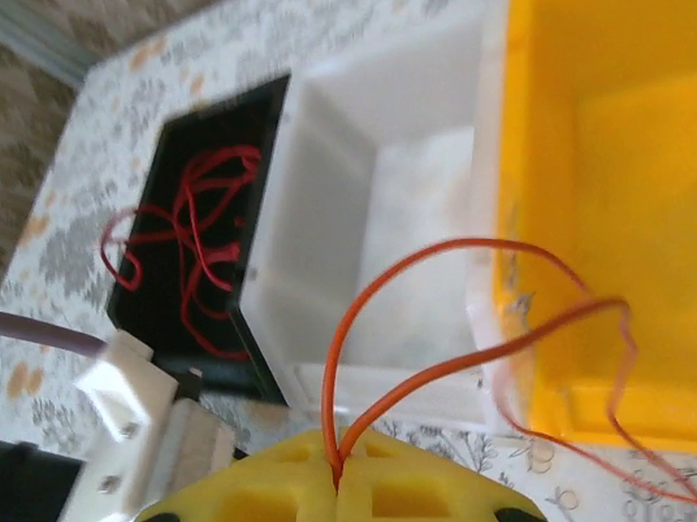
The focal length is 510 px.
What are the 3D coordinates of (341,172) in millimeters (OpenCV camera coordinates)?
(-4, -52, 297)

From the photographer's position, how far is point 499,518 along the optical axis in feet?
0.202

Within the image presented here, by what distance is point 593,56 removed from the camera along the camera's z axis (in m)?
0.229

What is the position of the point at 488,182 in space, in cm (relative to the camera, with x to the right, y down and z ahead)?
(5.1, -2.9, 18.7)

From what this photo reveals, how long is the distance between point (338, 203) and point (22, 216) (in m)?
0.634

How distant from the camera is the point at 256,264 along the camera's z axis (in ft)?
0.795

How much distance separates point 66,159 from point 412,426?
1.973 ft

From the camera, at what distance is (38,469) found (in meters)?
0.199

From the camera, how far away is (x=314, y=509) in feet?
0.209

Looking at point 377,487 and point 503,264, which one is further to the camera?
point 503,264

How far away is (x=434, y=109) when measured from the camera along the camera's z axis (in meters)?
0.284

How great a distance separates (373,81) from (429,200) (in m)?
0.073

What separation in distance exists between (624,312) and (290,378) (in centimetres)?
15.1

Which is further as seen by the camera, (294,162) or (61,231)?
(61,231)

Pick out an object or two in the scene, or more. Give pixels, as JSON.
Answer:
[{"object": "thin orange wire", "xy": [328, 377]}]

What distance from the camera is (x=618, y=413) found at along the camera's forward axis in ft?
0.564

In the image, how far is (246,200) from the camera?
0.356 m

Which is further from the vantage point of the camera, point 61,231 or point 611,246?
point 61,231
